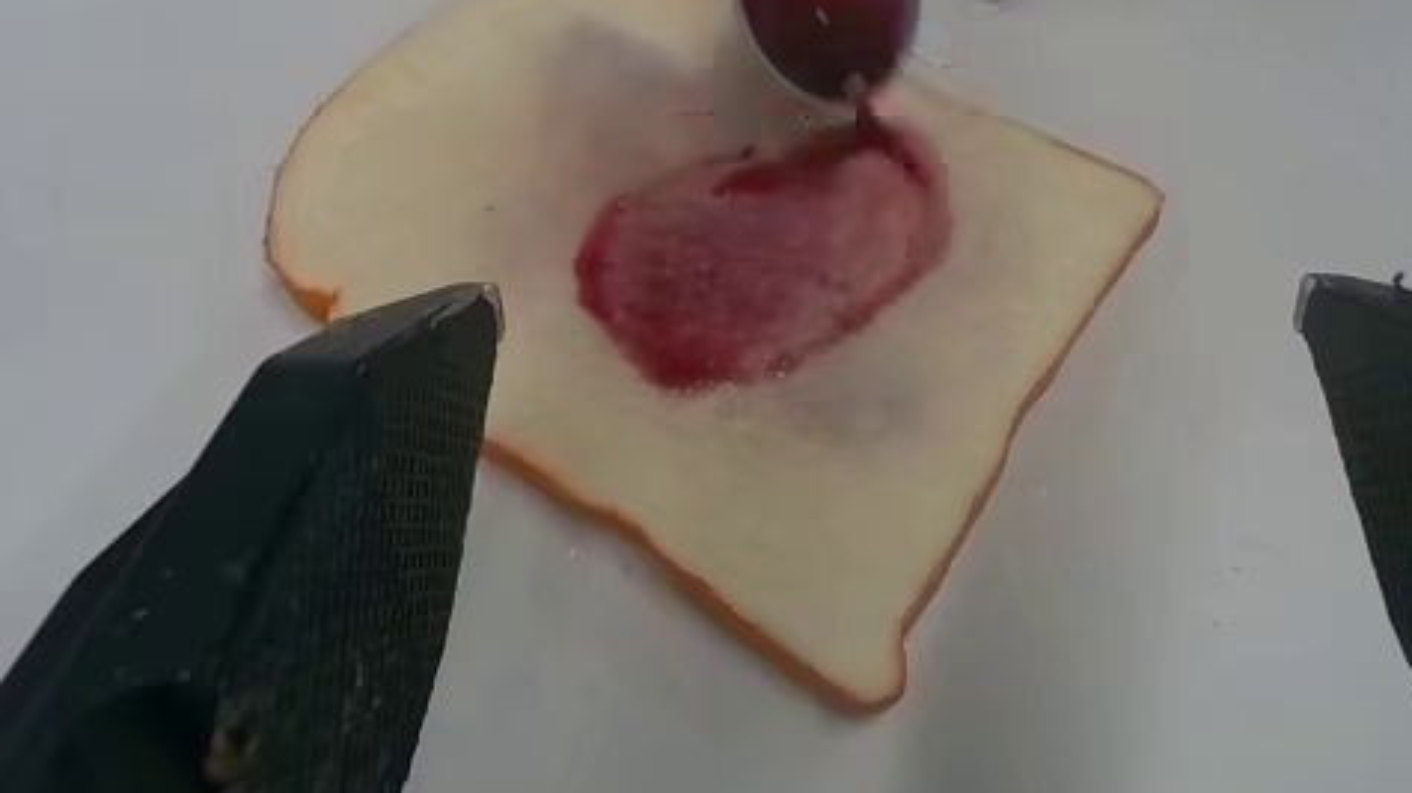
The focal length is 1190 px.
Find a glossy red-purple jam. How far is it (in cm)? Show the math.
Position in the image: (756, 259)
Endpoints: (596, 317), (947, 198)
Size in pixels = √((947 − 596)² + (317 − 198)²) = 371 px
Actual size ≈ 6.4 cm
Depth = focal length × actual size / size in pixels = 1190 × 6.4 / 371 = 20.5 cm
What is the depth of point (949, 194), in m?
0.206
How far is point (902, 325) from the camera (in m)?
0.189
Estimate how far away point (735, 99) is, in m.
0.218
